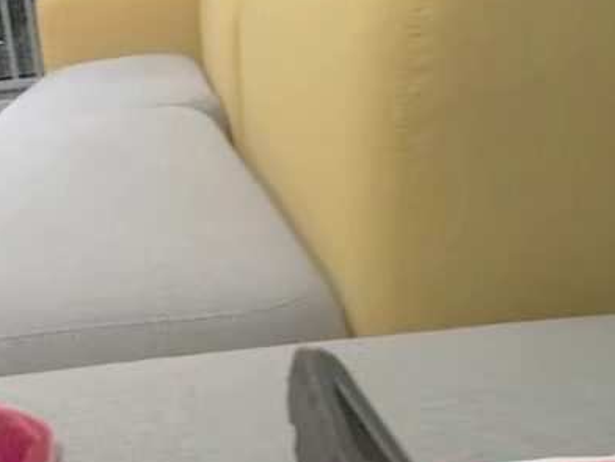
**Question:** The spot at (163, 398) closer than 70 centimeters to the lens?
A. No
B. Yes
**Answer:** B

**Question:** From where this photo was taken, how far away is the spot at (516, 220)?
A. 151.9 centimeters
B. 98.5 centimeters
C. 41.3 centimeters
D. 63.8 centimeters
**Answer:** D

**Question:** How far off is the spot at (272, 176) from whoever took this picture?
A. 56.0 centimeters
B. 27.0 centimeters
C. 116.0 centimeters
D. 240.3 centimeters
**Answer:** C

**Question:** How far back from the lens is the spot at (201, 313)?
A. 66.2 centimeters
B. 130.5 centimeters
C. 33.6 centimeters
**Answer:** A

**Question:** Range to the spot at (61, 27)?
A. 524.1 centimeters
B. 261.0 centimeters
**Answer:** B

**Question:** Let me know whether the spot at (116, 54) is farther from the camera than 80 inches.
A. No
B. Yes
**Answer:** B

